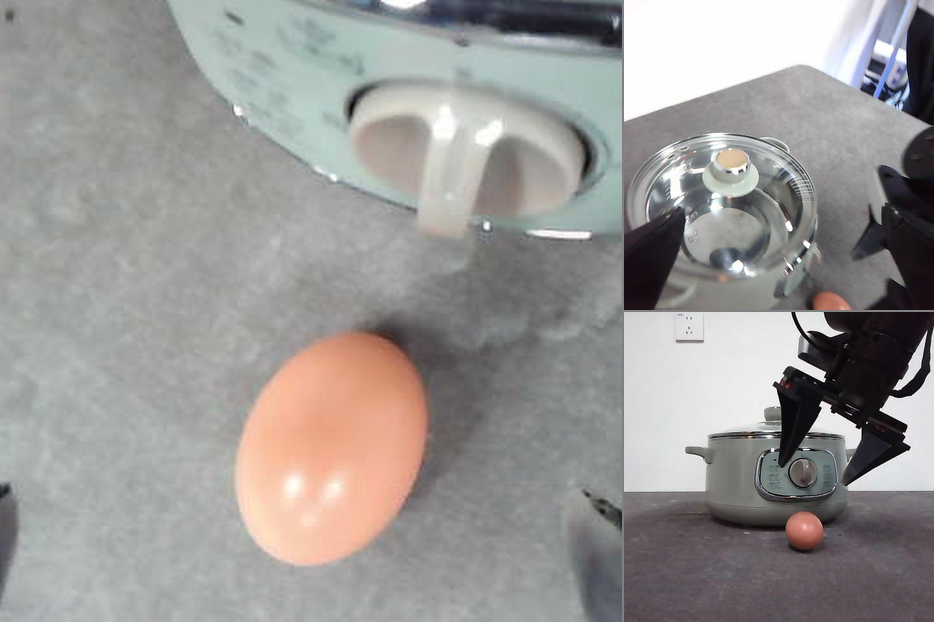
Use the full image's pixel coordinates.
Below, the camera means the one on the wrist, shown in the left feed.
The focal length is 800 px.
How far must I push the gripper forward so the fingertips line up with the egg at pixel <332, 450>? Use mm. 46 millimetres.
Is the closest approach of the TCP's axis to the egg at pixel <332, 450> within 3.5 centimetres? Yes.
